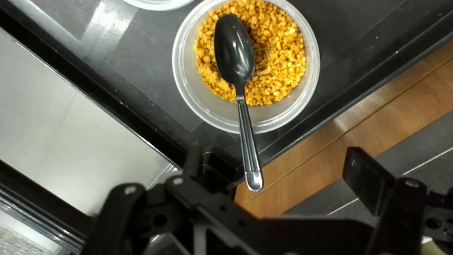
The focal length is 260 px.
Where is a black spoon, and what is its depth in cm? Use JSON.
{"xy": [243, 109], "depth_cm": 22.8}
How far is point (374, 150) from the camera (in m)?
0.32
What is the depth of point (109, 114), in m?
0.28
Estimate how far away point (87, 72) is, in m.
0.29
